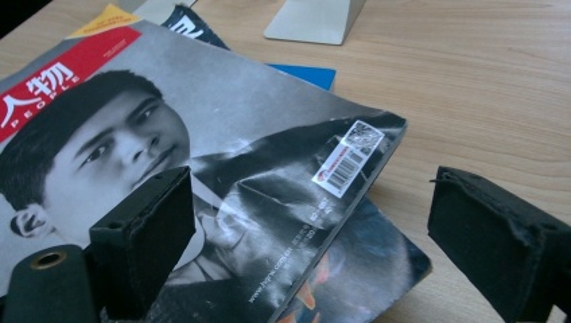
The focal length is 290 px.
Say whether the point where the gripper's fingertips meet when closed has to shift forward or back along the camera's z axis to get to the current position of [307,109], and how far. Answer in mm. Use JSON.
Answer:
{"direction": "forward", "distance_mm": 36}

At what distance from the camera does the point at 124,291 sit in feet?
0.206

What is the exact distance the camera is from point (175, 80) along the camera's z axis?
0.185 m

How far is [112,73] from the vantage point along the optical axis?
206mm

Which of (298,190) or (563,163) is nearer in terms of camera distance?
(298,190)

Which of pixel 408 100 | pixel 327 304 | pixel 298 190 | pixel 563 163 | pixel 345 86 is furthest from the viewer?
pixel 345 86

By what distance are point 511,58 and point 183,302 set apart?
0.261 meters

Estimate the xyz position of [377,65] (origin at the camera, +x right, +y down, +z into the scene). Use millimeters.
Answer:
(75, -78, 237)

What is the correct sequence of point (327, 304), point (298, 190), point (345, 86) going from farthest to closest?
point (345, 86) > point (298, 190) > point (327, 304)

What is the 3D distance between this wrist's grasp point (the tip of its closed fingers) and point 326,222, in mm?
20

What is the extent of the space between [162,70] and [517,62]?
0.818 feet

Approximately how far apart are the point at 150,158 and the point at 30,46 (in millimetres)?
407

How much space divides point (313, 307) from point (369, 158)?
2.54 inches

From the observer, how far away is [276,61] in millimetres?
267

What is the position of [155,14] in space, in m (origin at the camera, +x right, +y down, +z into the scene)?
(-0.165, -0.188, 0.370)

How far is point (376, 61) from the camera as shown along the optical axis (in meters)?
0.239

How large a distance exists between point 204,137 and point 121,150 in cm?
5.0

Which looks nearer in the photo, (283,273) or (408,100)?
(283,273)

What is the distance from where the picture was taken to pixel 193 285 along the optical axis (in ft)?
0.360

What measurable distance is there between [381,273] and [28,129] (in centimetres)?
22.7

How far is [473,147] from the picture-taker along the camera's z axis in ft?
0.592

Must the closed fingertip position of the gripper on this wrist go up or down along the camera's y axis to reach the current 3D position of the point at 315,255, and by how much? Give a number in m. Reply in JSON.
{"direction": "down", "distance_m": 0.029}

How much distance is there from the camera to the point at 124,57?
0.702 ft

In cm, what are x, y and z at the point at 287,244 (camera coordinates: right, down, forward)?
(0.1, 3.2, 11.3)

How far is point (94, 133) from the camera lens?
0.174 meters

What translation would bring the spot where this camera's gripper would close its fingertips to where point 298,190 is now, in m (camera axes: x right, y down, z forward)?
(-0.003, 0.006, 0.012)
